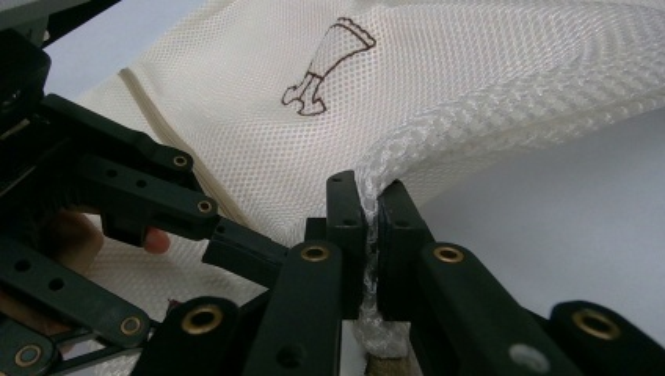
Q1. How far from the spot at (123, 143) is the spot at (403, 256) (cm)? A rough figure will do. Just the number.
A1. 10

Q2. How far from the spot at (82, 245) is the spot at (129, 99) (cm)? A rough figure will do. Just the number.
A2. 18

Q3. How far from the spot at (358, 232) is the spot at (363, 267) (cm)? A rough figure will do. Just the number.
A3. 1

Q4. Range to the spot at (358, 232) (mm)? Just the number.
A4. 79

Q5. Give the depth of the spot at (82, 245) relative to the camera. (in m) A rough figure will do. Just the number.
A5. 0.15

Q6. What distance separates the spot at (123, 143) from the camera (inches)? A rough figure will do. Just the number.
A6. 5

